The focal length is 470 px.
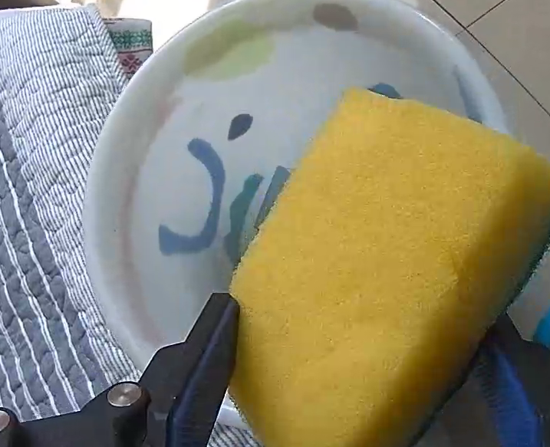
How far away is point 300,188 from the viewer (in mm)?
120

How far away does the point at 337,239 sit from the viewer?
10.6 cm

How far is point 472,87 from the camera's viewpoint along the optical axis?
0.526ft

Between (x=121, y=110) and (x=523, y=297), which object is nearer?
(x=121, y=110)

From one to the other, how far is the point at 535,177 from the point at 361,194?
3.9cm

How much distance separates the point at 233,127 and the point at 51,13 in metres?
0.241

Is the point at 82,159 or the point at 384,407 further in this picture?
the point at 82,159

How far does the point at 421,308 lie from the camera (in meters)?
0.087

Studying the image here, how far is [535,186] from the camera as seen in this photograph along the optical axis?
81 mm

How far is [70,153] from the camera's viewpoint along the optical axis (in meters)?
0.286

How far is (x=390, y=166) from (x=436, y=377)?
47 mm

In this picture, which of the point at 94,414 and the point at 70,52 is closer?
the point at 94,414

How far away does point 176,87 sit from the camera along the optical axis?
0.229 m

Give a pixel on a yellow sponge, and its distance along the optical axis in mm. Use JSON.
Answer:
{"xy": [390, 257], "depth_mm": 95}

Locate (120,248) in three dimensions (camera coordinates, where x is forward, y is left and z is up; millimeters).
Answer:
(220, 75, -13)

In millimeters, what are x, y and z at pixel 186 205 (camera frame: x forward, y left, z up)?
(269, 51, 10)

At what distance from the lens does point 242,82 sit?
244mm
